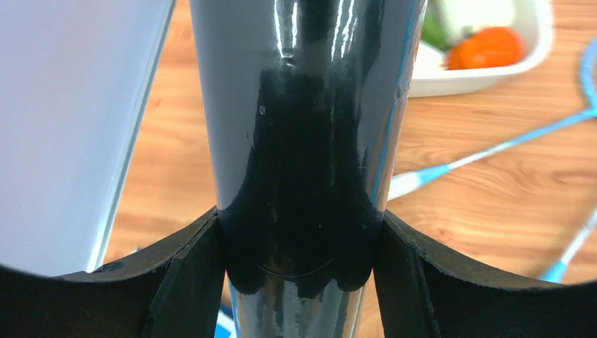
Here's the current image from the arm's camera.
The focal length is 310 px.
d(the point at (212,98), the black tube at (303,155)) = 2.8 cm
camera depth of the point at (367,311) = 34.1 cm
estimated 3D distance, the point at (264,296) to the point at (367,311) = 27.2 cm
